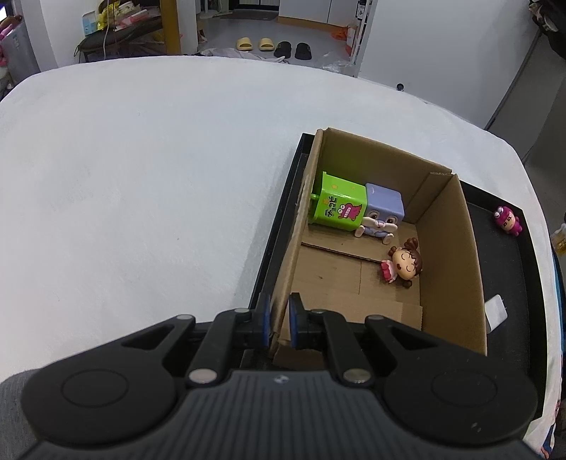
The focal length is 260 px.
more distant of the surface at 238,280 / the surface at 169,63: surface at 169,63
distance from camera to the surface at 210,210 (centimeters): 28.5
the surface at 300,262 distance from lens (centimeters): 24.5
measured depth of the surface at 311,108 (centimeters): 40.5
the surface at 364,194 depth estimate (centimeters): 24.4
